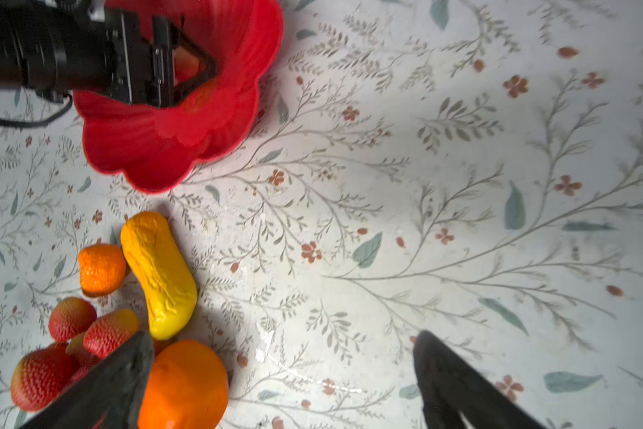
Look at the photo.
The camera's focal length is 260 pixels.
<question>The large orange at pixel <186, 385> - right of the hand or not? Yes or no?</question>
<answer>no</answer>
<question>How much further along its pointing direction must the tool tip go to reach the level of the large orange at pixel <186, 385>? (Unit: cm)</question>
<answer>5.8</answer>
